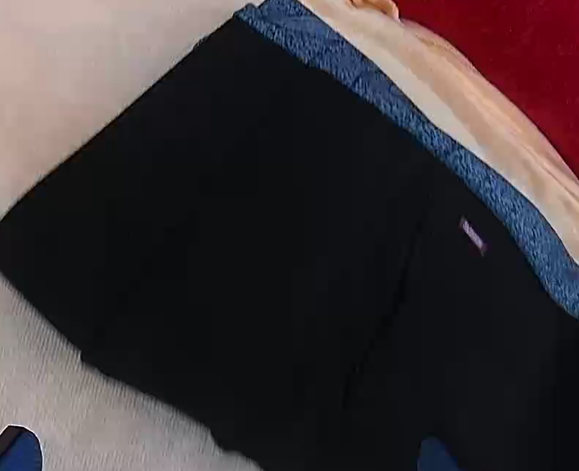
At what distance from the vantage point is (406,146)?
0.649 ft

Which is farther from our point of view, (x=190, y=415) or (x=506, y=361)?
(x=506, y=361)

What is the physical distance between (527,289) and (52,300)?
228 millimetres

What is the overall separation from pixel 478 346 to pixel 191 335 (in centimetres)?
13.1

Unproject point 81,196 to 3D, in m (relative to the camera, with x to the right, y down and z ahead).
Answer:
(-0.060, -0.013, 0.124)

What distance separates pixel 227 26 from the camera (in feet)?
0.60

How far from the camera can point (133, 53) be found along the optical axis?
18.8 centimetres

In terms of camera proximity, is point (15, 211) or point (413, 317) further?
point (413, 317)

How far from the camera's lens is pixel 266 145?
16.6 centimetres

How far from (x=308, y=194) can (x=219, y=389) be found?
77mm

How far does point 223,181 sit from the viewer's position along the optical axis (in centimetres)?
15.3

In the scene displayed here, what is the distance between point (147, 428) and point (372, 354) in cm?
8.4

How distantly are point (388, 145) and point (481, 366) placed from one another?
105 millimetres

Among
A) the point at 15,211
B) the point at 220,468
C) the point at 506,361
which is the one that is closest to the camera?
the point at 15,211

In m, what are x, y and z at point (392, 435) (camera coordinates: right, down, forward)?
(0.040, 0.073, 0.155)

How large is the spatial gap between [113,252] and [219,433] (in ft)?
0.22

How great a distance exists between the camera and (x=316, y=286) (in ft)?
0.51

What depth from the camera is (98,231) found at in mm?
123

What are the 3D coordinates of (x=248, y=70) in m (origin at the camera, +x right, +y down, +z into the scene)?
(-0.015, -0.068, 0.177)

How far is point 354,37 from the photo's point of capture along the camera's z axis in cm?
24.8

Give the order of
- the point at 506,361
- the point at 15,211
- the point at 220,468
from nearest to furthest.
the point at 15,211 → the point at 220,468 → the point at 506,361

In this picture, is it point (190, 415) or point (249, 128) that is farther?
point (249, 128)

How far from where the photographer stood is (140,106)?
15.3cm
